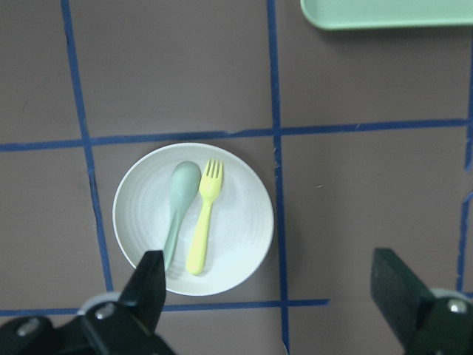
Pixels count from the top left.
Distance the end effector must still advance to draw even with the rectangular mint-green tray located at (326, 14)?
Roughly 278 millimeters.
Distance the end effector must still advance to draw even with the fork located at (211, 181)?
Roughly 262 millimeters.
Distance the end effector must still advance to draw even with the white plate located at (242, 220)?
Roughly 281 millimeters.
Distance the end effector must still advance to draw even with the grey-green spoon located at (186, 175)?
Roughly 264 millimeters.
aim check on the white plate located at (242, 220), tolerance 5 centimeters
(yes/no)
No.
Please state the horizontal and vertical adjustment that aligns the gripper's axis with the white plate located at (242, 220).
Aligning the claw with the white plate located at (242, 220) in gripper coordinates takes 19 millimeters to the left and 77 millimeters down.
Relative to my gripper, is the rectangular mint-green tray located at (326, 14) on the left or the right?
Looks like right.
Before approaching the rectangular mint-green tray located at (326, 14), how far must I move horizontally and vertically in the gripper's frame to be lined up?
It's 78 millimeters to the right and 171 millimeters up.
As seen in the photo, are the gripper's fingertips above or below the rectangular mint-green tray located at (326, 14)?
The gripper's fingertips appear below the rectangular mint-green tray located at (326, 14) in the photo.
